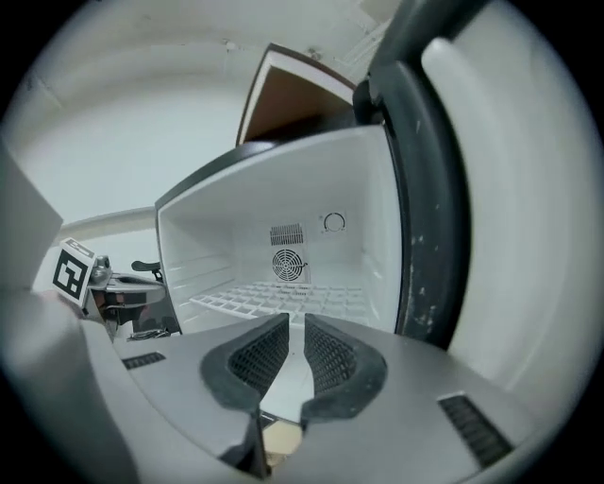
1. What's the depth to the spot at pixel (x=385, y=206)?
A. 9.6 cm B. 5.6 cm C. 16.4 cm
A
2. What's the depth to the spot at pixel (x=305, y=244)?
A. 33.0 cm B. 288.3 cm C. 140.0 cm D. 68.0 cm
A
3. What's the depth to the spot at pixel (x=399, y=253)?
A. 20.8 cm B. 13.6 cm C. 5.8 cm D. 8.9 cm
D
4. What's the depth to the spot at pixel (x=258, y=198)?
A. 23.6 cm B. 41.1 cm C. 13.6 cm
A
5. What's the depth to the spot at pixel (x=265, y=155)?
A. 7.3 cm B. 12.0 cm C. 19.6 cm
B
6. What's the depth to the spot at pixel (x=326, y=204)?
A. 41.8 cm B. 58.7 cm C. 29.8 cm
C
